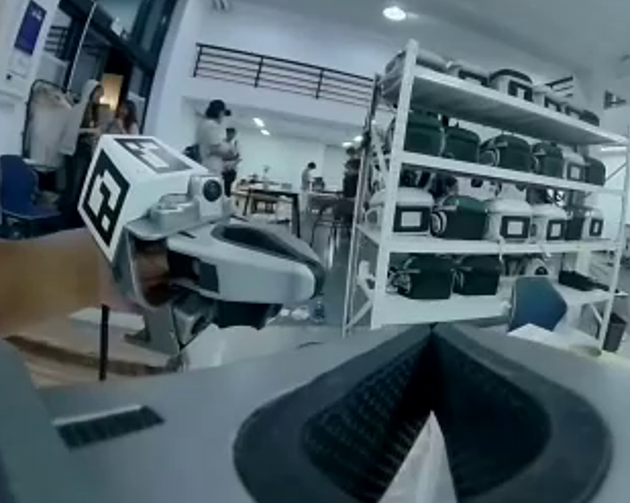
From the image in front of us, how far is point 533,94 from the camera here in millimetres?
1439

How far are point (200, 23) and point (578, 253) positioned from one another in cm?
855.9

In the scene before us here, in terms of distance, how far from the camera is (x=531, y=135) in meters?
1.97

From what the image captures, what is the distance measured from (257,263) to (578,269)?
3044 mm

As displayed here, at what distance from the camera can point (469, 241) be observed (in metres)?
1.52

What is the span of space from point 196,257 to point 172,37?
7396mm

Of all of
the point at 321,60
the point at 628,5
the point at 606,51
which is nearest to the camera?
the point at 628,5

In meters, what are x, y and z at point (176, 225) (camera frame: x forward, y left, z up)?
(0.222, 0.096, 0.015)

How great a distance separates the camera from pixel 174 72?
602.9cm

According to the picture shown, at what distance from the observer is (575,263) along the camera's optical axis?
2128 mm

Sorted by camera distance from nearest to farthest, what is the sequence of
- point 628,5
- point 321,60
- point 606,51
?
point 628,5 → point 606,51 → point 321,60

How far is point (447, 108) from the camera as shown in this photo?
170.0 centimetres

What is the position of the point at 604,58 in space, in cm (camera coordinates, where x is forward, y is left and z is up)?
(162.8, -266.3, 178.9)

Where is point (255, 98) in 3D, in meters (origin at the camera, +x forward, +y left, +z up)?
(6.988, 1.582, 3.479)

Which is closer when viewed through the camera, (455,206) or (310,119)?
(455,206)

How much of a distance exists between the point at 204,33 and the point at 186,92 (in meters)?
1.49

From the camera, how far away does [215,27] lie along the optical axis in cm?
651.2

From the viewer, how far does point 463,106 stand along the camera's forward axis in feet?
5.19

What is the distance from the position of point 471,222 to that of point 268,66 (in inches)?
275.00

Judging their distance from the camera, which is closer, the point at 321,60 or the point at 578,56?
the point at 578,56

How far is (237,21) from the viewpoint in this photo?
646.2 cm

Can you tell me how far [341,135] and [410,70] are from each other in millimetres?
6017

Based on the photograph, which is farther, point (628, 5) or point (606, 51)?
point (606, 51)
